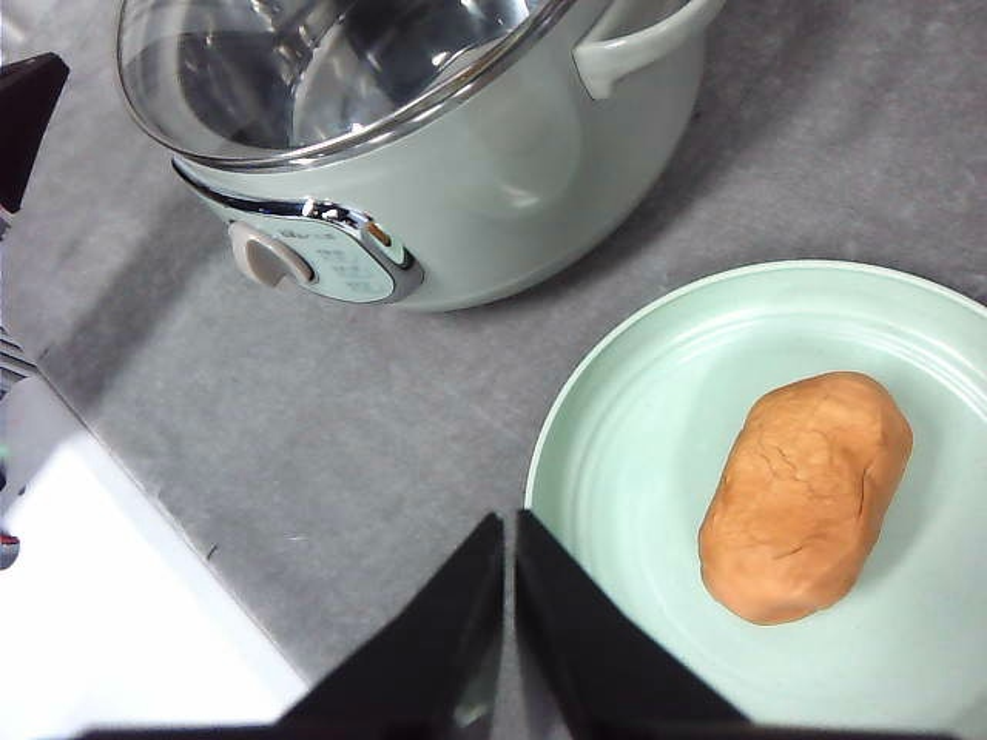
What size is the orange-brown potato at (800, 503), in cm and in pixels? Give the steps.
Real span ≈ 8.8 cm
Opposite edges: (753, 622), (852, 374)
Span in pixels = √((852 − 753)² + (622 − 374)²) = 267 px
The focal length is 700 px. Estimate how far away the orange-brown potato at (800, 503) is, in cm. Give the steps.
Depth = focal length × real span ÷ span in pixels = 700 × 8.8 ÷ 267 = 23.1 cm
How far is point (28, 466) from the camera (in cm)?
43.6
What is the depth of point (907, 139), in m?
0.308
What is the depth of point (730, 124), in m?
0.344
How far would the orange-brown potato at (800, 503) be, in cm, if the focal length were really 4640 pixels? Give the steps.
Depth = focal length × real span ÷ span in pixels = 4640 × 8.8 ÷ 267 = 152.9 cm
